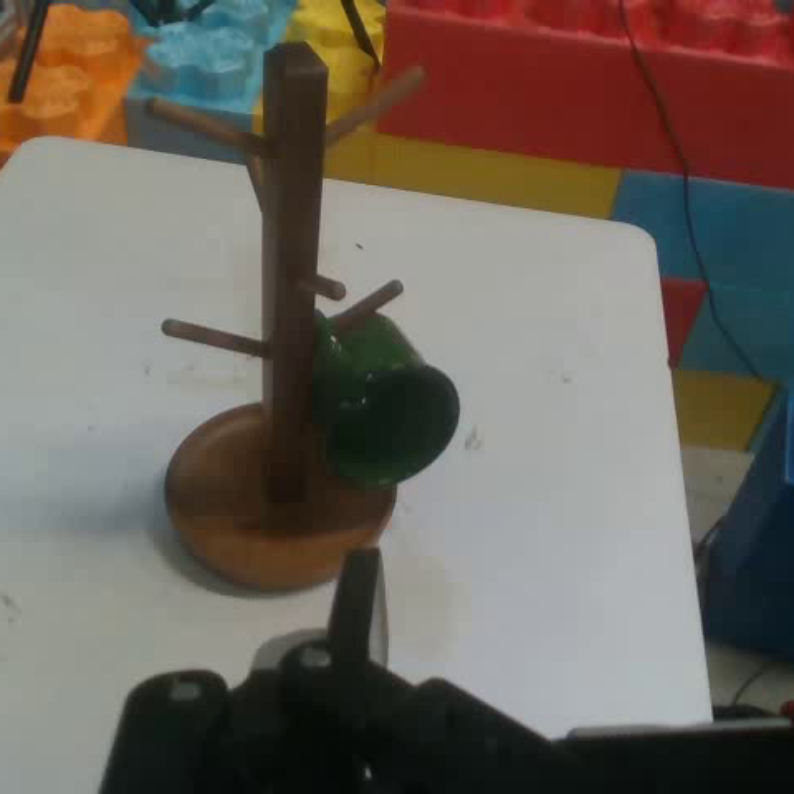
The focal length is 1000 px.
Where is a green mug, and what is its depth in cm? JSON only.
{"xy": [382, 406], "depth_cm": 61.8}
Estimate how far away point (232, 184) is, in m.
0.91
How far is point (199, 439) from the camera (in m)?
0.67
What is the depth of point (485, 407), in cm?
75.3
